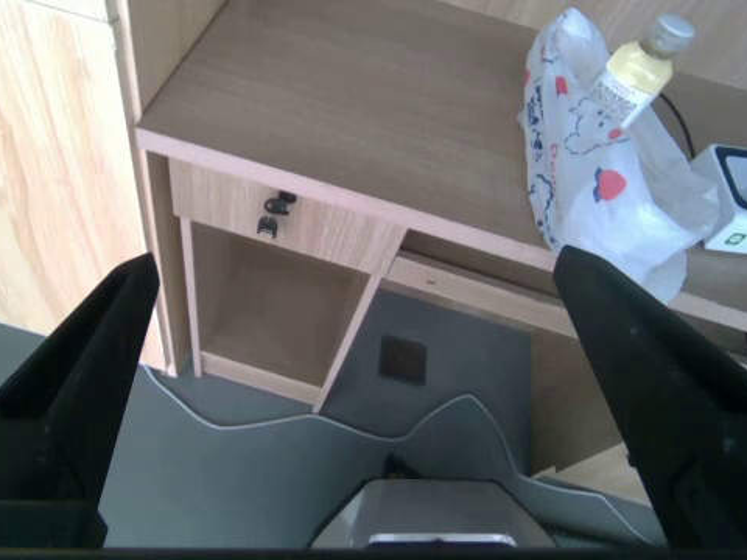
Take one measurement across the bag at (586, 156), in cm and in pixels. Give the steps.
True span ≈ 29.1 cm
Opposite edges: (524, 74), (683, 282)
Span in pixels = √((683 - 524)² + (282 - 74)²) = 262 px
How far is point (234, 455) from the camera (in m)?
1.06
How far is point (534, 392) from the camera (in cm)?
120.3
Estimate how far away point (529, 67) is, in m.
0.60
